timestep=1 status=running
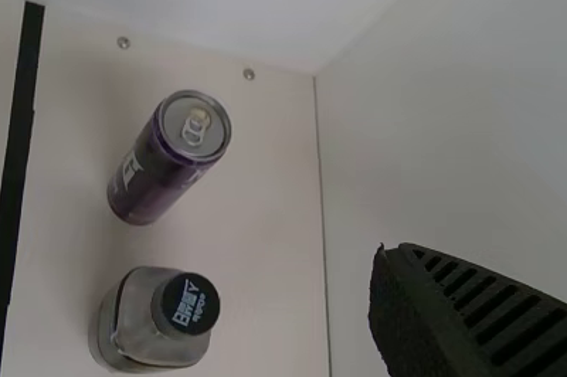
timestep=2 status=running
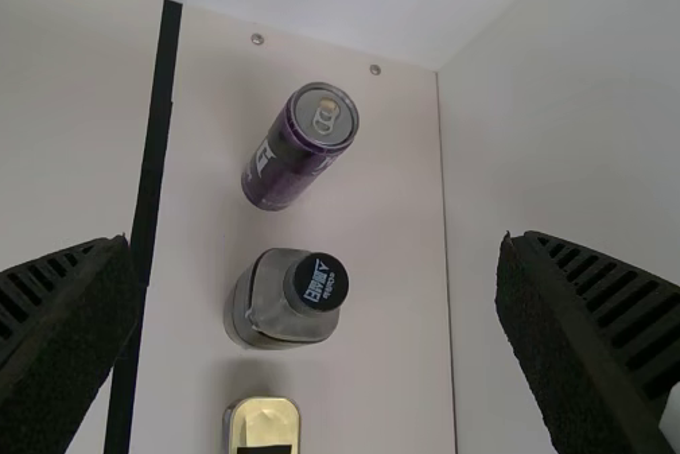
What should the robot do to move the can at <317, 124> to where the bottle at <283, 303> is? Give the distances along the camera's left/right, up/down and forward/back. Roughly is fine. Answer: left 1 inch, down 5 inches, back 1 inch
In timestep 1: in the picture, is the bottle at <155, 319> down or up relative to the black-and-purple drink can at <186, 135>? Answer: down
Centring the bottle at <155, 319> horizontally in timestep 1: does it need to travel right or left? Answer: right
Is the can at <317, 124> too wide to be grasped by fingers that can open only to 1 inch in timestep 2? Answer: yes
